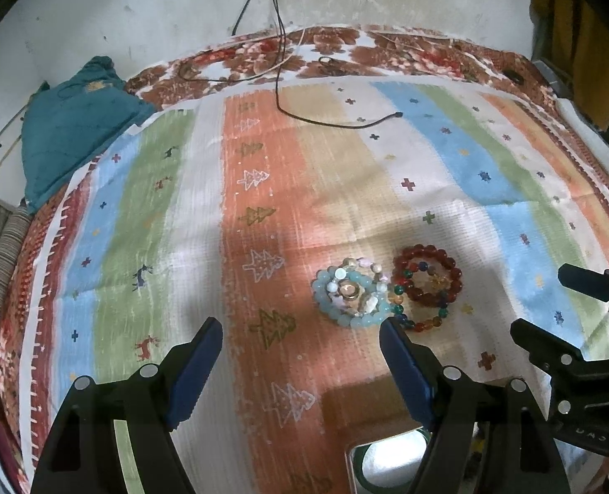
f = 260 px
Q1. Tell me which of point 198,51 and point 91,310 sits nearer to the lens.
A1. Point 91,310, I think.

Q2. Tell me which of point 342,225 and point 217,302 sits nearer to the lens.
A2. Point 217,302, I think.

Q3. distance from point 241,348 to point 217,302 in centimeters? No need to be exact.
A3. They're about 5 cm apart.

